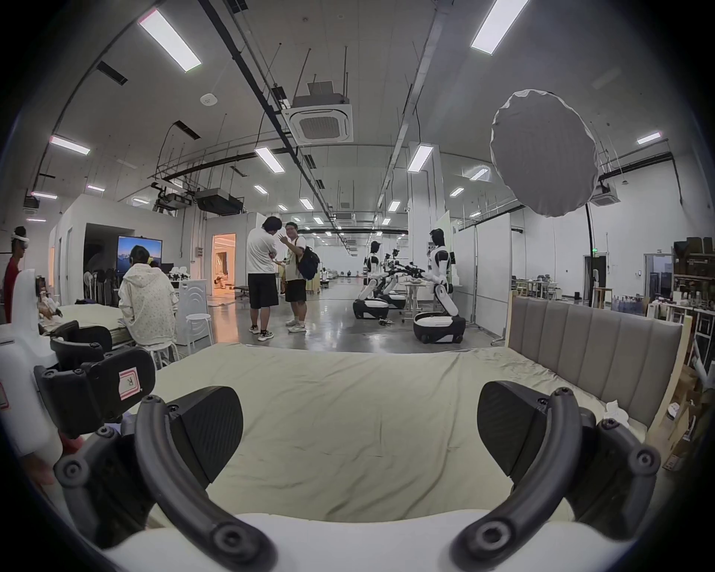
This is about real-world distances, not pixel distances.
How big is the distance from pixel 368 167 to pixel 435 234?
5.998 metres

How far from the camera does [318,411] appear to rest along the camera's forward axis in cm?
63.7

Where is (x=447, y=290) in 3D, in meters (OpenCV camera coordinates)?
(1.258, 0.059, 2.792)

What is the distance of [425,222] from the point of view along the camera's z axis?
6265 mm

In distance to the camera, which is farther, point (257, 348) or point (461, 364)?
point (257, 348)

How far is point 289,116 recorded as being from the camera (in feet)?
7.864

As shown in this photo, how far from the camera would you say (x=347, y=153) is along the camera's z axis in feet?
21.967

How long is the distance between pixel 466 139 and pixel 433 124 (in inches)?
53.09

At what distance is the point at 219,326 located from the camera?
10.789 ft

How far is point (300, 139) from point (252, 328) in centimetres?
327.9

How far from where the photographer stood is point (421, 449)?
447 millimetres

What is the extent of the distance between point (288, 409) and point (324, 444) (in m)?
0.213

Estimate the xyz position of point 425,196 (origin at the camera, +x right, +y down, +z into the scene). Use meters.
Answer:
(2.185, -2.886, 6.193)

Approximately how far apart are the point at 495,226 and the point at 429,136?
4709 mm

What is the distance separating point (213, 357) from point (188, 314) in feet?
5.942

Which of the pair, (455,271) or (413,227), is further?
(413,227)

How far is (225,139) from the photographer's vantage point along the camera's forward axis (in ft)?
15.495

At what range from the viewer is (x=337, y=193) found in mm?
9192

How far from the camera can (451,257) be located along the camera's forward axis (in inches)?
104.71

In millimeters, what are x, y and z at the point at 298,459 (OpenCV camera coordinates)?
(-149, 442, 408)

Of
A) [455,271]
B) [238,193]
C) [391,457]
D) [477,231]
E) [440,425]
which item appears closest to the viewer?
[391,457]

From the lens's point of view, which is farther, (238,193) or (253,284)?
(238,193)

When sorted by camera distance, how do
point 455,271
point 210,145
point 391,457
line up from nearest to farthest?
point 391,457 < point 455,271 < point 210,145
